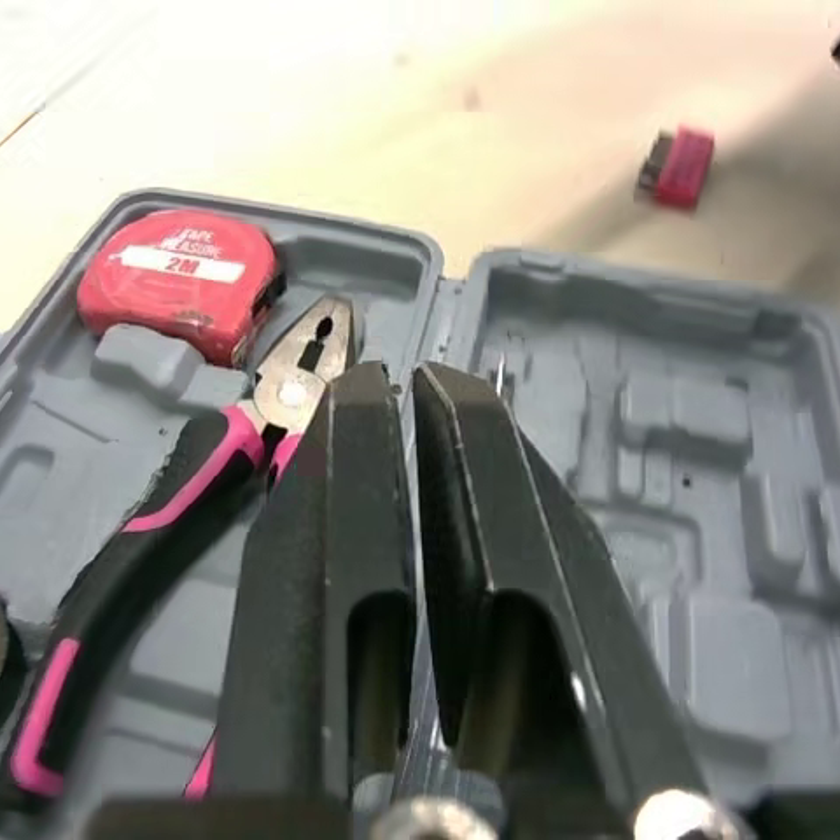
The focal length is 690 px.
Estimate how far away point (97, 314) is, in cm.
20.7
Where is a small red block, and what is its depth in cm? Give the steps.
Location: (678, 167)
Endpoints: (646, 158), (705, 175)
Size in the image = √((705 − 646)² + (175 − 158)²) = 61 px
Physical size ≈ 2.6 cm
Depth = focal length × physical size / size in the image = 690 × 2.6 / 61 = 29.4 cm
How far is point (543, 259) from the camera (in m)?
0.21
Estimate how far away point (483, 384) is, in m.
0.09
